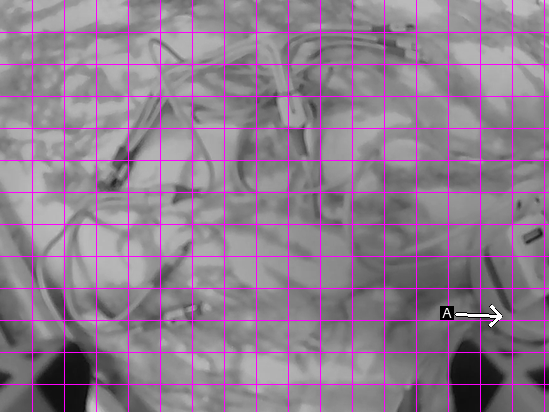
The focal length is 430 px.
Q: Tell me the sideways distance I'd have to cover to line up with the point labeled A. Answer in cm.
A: 13.1 centimeters right
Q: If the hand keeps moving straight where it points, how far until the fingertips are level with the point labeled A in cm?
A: 8.6 centimeters
